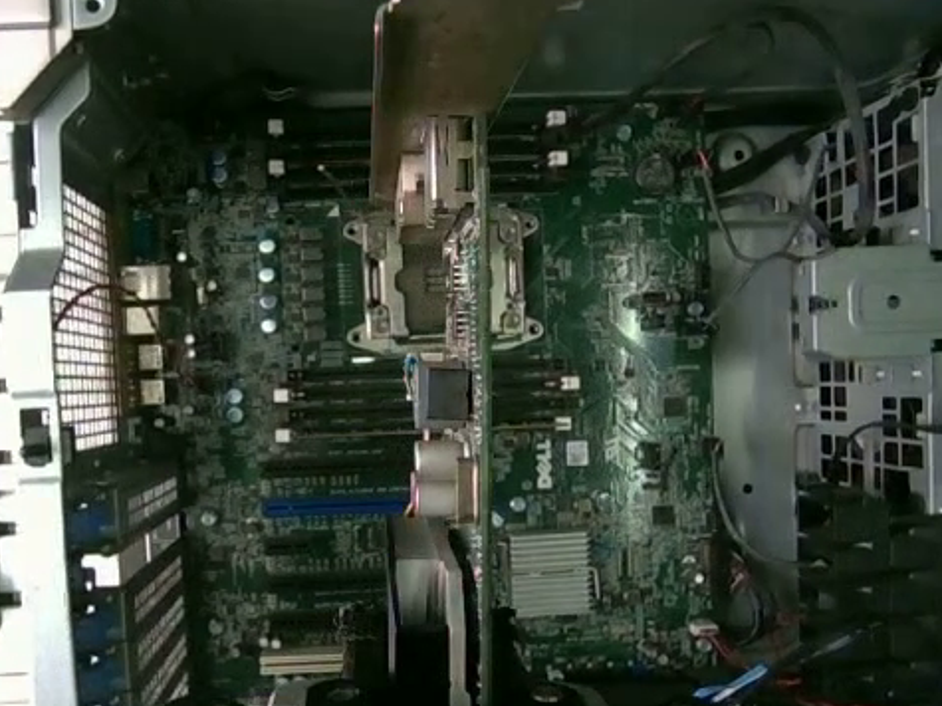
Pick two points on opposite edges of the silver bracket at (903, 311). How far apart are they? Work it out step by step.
Real size ≈ 4.8 cm
Endpoints: (903, 246), (903, 355)
Apparent size = 355 - 246 = 109 px
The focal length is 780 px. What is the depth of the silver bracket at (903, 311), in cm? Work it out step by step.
Distance from the camera = focal length × real size / apparent size = 780 × 4.8 / 109 = 34.3 cm
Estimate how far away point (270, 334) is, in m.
0.410
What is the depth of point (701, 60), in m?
0.363
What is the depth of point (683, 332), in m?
0.417
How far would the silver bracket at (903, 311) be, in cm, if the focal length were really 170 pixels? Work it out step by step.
Distance from the camera = focal length × real size / apparent size = 170 × 4.8 / 109 = 7.5 cm
